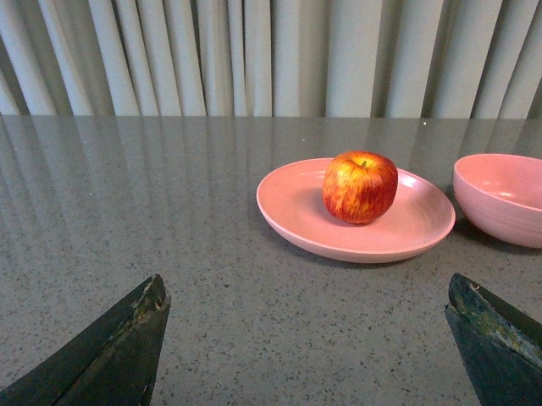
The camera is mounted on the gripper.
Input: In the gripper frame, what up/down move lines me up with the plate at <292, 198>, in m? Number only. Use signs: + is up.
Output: -0.108
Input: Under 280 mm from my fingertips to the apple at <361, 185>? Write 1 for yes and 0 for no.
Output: 1
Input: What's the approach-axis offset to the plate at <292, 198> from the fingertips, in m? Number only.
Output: 0.252
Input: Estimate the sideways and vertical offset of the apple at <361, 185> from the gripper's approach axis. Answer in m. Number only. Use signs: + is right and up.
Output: 0.072, -0.064
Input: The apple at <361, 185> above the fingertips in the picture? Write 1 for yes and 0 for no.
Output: 1
